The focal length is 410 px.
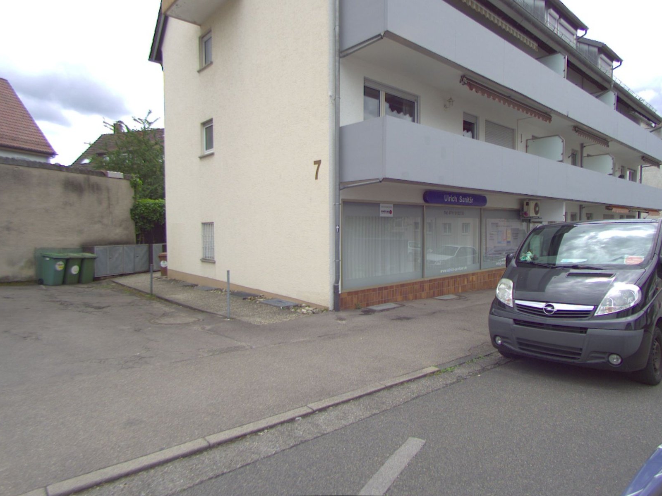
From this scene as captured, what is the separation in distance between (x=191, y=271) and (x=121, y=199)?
5.82 meters

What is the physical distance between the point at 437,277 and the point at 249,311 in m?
5.26

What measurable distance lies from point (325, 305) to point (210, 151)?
22.5 feet

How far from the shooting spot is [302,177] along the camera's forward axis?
9.45m

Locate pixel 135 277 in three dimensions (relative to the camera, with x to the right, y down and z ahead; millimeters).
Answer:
(-7871, 1130, 16762)

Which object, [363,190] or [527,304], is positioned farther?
[363,190]

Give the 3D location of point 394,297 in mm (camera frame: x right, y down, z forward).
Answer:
(1584, 1175, 10169)

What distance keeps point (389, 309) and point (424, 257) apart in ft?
8.14

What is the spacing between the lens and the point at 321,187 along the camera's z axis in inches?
353

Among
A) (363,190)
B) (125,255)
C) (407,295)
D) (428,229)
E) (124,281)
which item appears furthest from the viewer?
(125,255)

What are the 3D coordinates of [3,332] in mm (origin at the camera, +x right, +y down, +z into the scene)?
(-5151, 1288, 6631)

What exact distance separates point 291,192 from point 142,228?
464 inches

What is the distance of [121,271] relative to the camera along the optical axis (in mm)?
16989

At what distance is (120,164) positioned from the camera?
2473 centimetres

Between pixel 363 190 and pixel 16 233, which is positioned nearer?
pixel 363 190

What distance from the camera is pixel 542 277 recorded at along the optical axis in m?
5.16

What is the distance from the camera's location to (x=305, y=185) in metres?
9.38

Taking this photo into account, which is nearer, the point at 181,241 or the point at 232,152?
the point at 232,152

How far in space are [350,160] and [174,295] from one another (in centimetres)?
667

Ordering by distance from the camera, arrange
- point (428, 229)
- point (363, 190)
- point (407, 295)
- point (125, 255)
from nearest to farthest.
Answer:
point (363, 190)
point (407, 295)
point (428, 229)
point (125, 255)

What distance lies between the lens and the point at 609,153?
20.6 metres

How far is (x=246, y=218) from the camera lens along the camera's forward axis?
37.8ft

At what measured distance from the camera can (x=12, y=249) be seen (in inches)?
542
